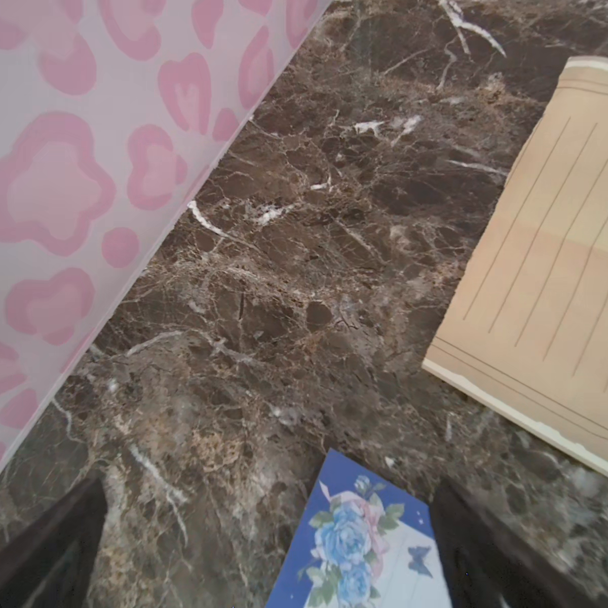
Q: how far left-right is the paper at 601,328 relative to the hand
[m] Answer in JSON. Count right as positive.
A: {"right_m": 0.158}
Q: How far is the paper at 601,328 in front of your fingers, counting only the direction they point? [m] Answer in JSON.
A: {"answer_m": 0.075}
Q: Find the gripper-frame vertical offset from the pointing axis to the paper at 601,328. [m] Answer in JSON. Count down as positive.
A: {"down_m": -0.006}
